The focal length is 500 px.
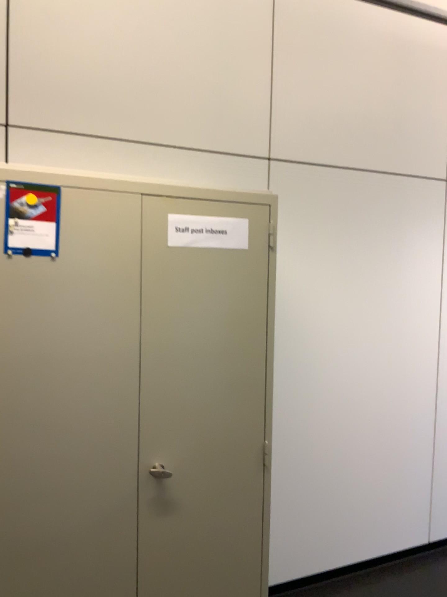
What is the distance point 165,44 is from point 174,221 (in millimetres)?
938

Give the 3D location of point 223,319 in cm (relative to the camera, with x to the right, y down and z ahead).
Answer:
(0, 10, 174)

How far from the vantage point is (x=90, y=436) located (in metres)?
1.57

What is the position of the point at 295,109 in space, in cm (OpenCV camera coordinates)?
(35, -87, 238)

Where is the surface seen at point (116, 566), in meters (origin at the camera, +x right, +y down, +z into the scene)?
(-0.35, 0.89, 1.63)

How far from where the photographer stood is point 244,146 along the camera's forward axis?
2.29 metres

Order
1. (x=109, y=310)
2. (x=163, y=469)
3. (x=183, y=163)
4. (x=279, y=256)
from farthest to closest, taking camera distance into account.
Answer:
(x=279, y=256), (x=183, y=163), (x=163, y=469), (x=109, y=310)

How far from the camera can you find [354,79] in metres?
2.51

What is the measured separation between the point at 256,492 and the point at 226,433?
26 centimetres

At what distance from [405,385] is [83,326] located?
6.37ft

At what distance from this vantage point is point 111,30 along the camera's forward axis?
6.61 ft

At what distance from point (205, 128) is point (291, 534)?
1996mm

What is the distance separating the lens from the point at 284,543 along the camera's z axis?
249 centimetres

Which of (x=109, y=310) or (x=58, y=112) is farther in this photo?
(x=58, y=112)

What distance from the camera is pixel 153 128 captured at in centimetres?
211

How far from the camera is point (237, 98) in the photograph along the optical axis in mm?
2258

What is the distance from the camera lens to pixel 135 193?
62.7 inches

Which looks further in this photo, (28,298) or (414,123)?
(414,123)

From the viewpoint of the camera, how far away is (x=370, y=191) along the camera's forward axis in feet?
8.53

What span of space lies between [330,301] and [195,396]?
1.09 meters

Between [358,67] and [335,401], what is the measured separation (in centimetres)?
170

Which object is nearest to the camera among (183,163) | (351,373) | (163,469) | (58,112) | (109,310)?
(109,310)

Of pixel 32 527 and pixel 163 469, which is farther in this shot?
pixel 163 469
